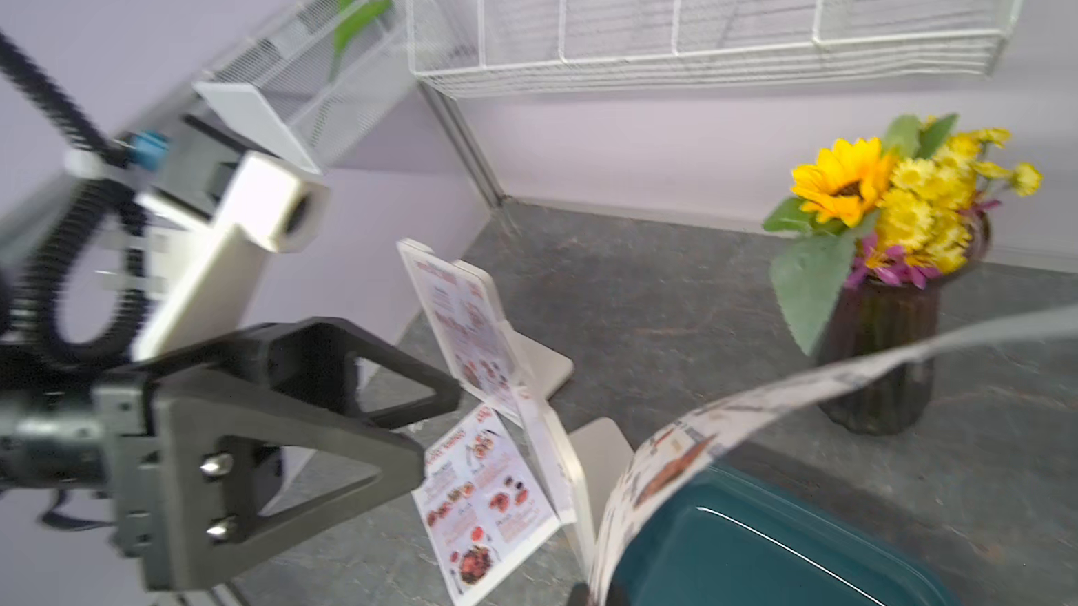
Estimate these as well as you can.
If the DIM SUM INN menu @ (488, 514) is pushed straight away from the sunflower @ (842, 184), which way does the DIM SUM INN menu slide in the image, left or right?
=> left
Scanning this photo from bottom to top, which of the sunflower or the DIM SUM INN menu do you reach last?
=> the sunflower
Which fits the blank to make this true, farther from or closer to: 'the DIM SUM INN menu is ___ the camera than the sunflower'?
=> farther from
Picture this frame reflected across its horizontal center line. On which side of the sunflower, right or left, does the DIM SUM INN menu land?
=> left
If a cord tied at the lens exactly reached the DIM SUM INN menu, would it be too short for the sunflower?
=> no
